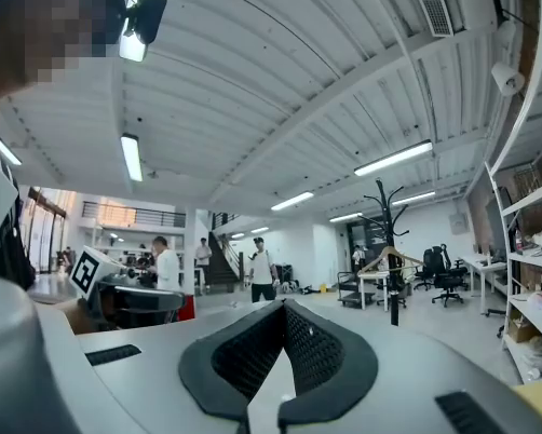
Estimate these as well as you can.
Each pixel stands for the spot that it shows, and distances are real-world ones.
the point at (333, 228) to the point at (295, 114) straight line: 474 centimeters
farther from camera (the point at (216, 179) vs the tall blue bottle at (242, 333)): no tall blue bottle visible
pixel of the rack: (389, 226)
